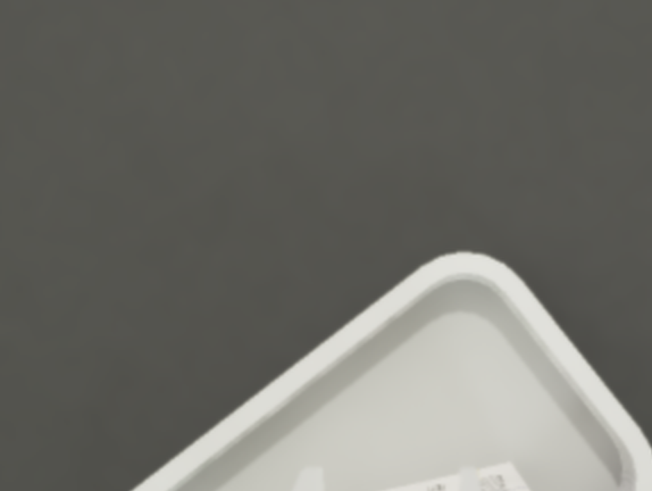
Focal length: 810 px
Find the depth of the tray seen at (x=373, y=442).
Around 22.4 cm.
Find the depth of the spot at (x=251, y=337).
Around 23.6 cm.
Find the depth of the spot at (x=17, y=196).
Around 25.2 cm.
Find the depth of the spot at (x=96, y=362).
Around 24.1 cm.
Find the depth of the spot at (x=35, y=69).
Around 25.7 cm.
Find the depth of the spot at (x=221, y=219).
Around 24.2 cm.
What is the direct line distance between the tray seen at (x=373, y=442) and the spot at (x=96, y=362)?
I'd say 8.0 cm.
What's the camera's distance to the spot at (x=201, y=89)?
The camera is 24.9 cm from the spot at (x=201, y=89).
